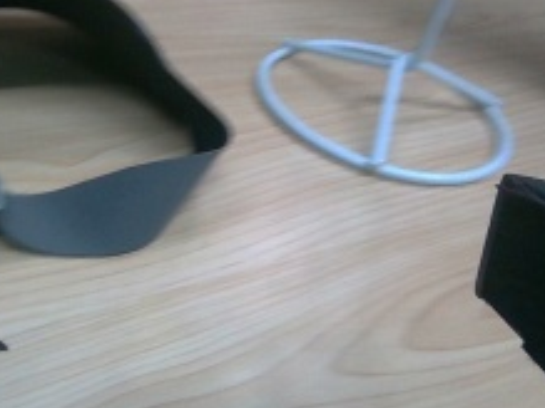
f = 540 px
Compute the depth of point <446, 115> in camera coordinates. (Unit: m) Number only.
0.321
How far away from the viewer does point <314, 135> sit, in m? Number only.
0.264
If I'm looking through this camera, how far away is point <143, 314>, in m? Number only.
0.172
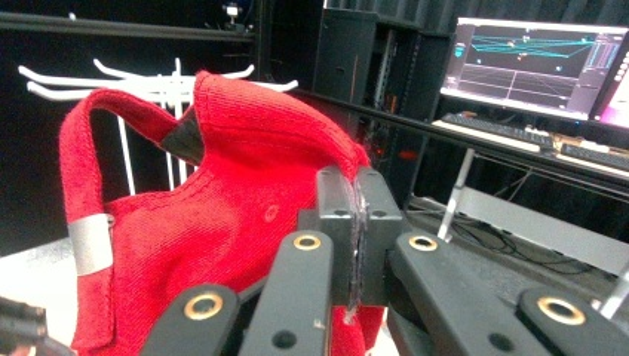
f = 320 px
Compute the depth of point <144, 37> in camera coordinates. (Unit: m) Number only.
1.184
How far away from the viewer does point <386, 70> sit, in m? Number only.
2.156
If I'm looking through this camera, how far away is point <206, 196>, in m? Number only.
0.140
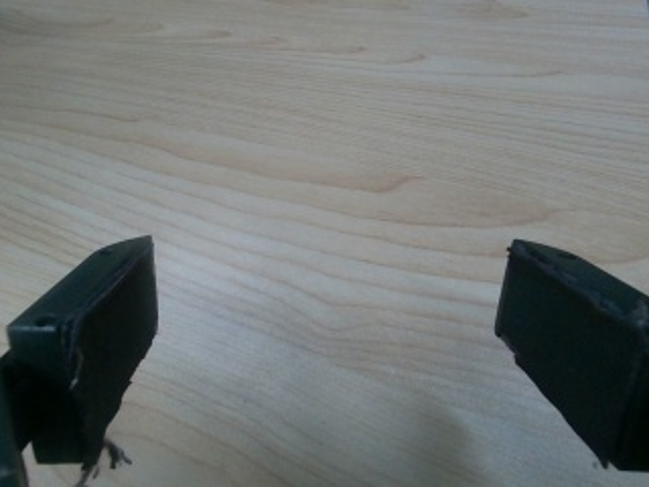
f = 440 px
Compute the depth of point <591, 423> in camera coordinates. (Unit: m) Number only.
0.075
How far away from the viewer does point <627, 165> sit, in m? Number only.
0.180
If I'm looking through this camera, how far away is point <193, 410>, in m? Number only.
0.118
